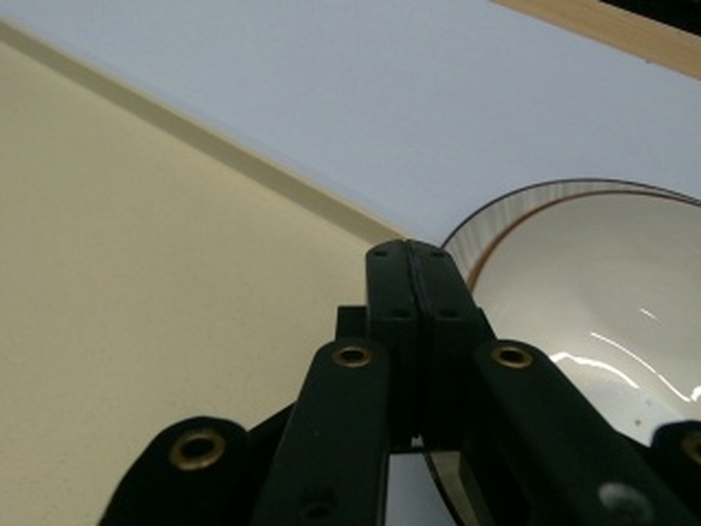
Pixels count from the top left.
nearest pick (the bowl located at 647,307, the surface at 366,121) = the bowl located at 647,307
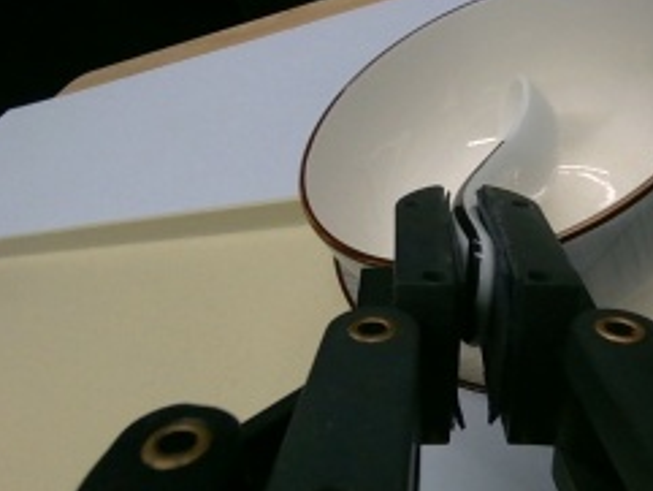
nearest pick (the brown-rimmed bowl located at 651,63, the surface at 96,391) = the brown-rimmed bowl located at 651,63
